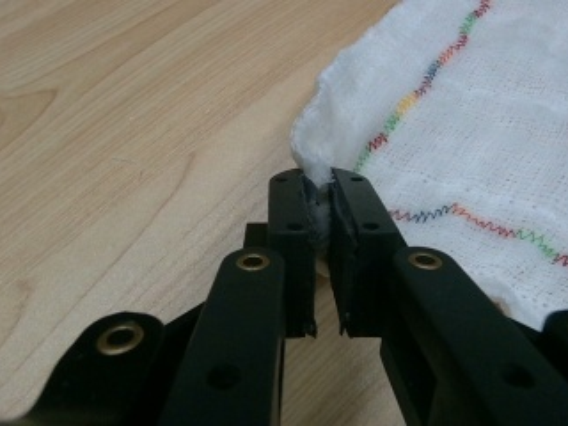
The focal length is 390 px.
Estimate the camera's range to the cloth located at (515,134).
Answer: 127 millimeters from the camera.
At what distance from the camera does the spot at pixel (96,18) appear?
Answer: Its depth is about 168 millimeters.
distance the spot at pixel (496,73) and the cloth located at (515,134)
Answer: 32 millimeters
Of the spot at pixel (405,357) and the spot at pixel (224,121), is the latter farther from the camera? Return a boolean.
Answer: true
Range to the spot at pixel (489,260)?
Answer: Around 100 millimeters.
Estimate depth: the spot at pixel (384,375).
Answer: Roughly 105 millimeters from the viewpoint.
